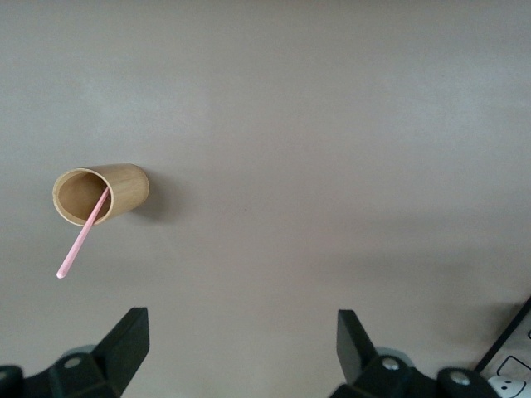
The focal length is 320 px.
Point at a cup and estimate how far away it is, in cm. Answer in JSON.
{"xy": [78, 190], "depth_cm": 46.9}
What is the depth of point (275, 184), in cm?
54.2
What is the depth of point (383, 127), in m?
0.521
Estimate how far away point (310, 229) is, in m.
0.554
